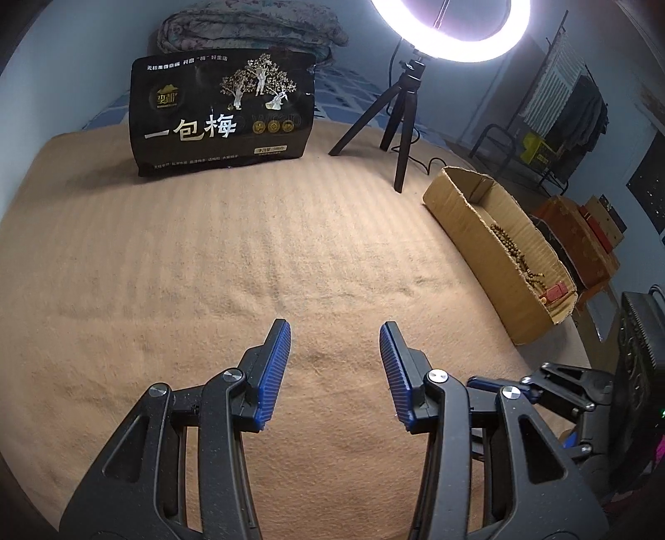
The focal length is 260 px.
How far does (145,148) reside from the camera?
212 mm

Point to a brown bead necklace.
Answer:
[513,253]

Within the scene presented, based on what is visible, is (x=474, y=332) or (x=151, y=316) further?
(x=474, y=332)

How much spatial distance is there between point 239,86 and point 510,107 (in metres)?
2.477

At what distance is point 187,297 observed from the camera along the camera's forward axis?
181 millimetres

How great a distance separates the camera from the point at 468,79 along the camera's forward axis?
1381 millimetres

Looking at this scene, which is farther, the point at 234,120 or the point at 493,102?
the point at 493,102

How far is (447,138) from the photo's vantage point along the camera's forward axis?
1.834 meters

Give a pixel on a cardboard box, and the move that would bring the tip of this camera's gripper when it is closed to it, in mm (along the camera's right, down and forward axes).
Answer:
(477,232), offset (174, -71, 141)

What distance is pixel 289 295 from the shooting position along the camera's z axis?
0.211 meters

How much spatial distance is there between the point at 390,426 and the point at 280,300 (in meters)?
0.134

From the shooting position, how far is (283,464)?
0.128m

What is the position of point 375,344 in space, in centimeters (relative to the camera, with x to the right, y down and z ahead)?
(3.5, 6.8, 20.3)

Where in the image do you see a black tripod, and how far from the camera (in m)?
(409, 114), 0.319 m

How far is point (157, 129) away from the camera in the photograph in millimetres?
207

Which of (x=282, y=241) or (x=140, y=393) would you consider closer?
(x=140, y=393)

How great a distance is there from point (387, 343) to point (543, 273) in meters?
0.390

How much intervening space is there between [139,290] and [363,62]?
5.541 feet

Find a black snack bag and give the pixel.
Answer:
(222, 114)

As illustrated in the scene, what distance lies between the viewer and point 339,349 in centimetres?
19.2

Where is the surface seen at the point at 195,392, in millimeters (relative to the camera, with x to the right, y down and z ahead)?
(-46, 44, 70)
